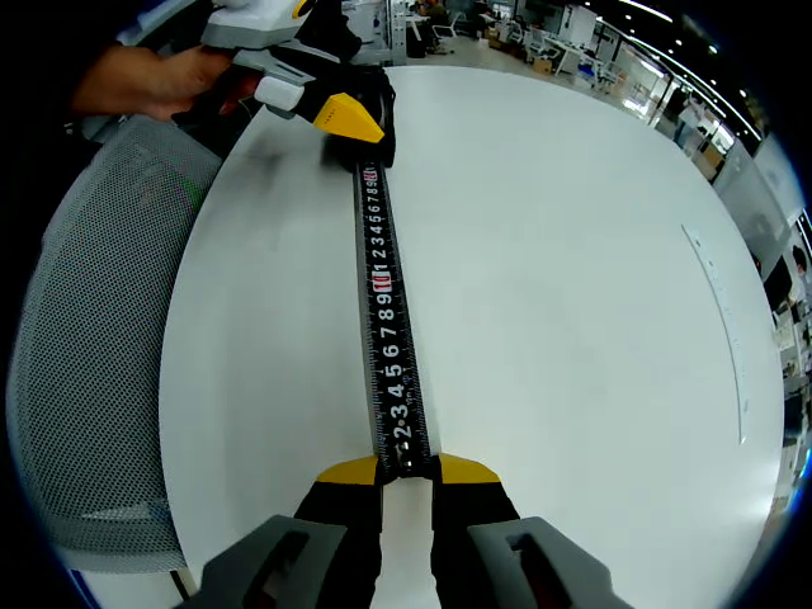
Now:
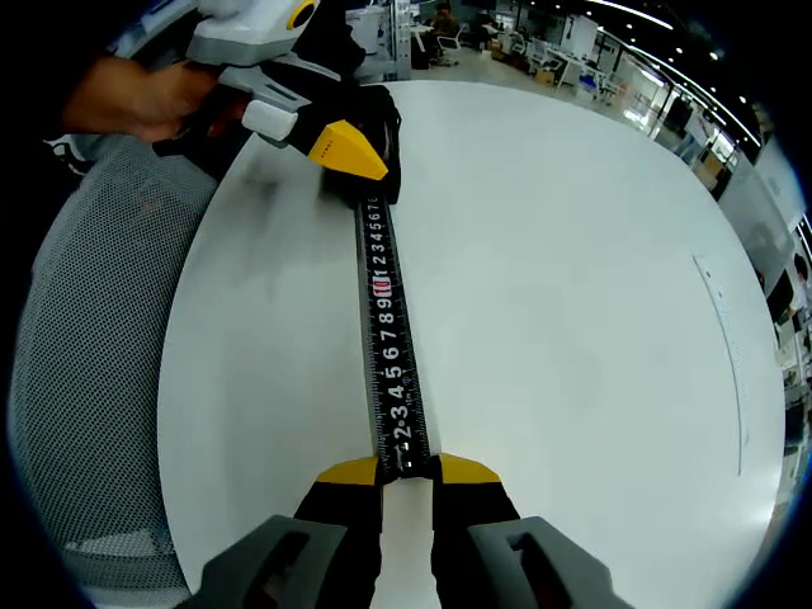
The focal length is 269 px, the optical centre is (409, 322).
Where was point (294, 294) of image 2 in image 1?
[296, 246]
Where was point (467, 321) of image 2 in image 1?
[456, 266]
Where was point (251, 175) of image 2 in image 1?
[256, 150]
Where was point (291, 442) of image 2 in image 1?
[284, 379]
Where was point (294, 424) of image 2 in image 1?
[289, 361]
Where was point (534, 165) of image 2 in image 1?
[523, 140]
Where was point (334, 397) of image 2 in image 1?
[328, 334]
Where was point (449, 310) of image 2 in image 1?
[439, 256]
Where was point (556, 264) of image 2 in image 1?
[541, 222]
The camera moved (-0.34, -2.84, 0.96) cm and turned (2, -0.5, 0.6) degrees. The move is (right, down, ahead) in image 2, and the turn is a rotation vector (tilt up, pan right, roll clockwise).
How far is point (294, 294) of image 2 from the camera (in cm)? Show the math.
In image 1: (296, 246)
Lens distortion: too large to triangulate
Depth by eye ≈ 16.3 cm
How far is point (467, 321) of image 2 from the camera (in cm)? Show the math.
In image 1: (456, 266)
Lens distortion: small
Corrected for the turn = (456, 266) rotated by (-2, 0.5, -0.6) degrees = (458, 275)
Parallax in y = 275 - 321 = -46 px
Pixels from centre = 275 - 322 = -47 px
Depth = (focal length * move down - pixels from centre * move ahead) / parallax = (269 * (-2.84) - (-47) * 0.96) / (-46) = (-763.96 - (-45.12)) / (-46) = -718.84 / (-46) = 15.6 cm
